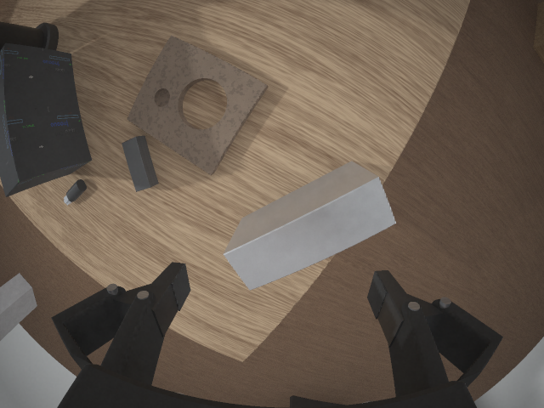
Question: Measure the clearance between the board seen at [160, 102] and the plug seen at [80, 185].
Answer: 11.4 centimetres

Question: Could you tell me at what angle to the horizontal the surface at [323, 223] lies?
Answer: 0 degrees

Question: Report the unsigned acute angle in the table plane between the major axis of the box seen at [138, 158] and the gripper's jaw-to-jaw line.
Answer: 75 degrees

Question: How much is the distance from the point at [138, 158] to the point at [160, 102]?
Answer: 5.9 centimetres

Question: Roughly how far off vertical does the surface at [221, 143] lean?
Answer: 90 degrees

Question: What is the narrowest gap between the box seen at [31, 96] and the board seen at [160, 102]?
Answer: 7.9 centimetres

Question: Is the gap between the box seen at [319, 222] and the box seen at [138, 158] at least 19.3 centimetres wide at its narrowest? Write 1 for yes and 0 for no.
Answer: 0

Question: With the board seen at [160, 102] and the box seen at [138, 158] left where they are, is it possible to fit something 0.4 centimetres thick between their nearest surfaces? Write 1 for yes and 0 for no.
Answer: 1

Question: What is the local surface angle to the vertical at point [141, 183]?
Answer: 90 degrees

